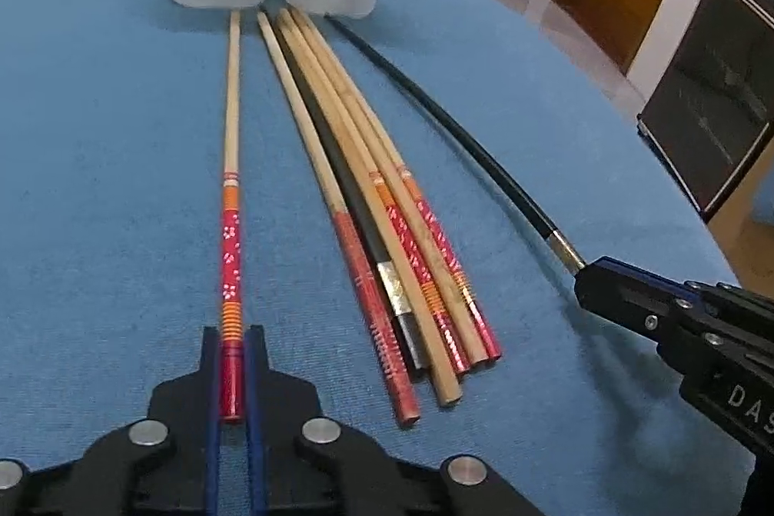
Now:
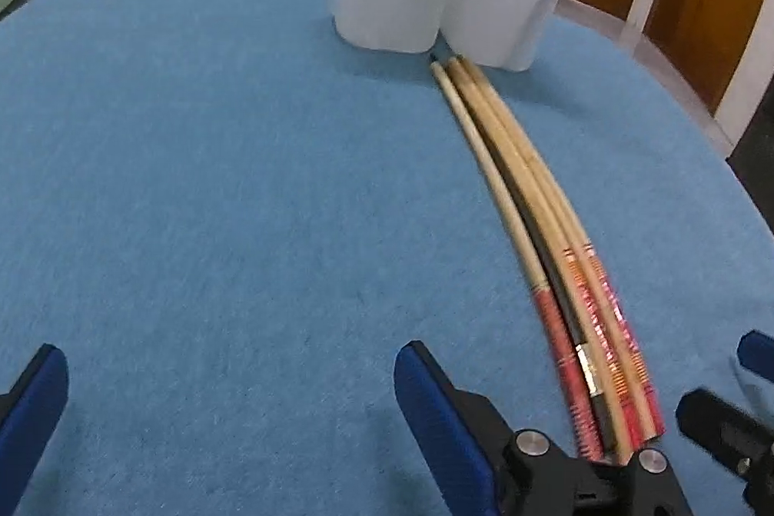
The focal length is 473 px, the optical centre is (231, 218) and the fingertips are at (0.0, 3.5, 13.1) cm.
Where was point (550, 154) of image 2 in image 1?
[378, 88]
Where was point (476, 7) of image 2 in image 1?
out of view
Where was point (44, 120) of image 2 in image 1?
out of view
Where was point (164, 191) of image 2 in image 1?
[5, 165]
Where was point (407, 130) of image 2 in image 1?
[225, 76]
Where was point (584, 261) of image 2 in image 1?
[396, 183]
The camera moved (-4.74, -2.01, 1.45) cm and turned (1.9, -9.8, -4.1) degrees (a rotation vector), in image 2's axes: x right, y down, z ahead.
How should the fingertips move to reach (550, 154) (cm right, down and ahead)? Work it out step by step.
Same point in image 1: (378, 88)
Lens distortion: too large to triangulate
Depth ≈ 20.5 cm
Right of the camera ≈ 16.8 cm
Down from the camera ≈ -3.4 cm
From the fingertips = (right, down, depth) - fingertips = (16.8, -3.4, 20.5) - (0.0, 3.5, 13.1) = (16.8, -6.9, 7.4) cm
Would the fingertips close on that exact spot? no
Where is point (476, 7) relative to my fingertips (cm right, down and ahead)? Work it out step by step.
Same point in image 1: out of view, so can't triangulate
Depth ≈ 23.7 cm
Right of the camera ≈ 14.9 cm
Down from the camera ≈ -12.8 cm
From the fingertips = (right, down, depth) - fingertips = (14.9, -12.8, 23.7) - (0.0, 3.5, 13.1) = (14.9, -16.3, 10.6) cm
Would the fingertips close on that exact spot? no
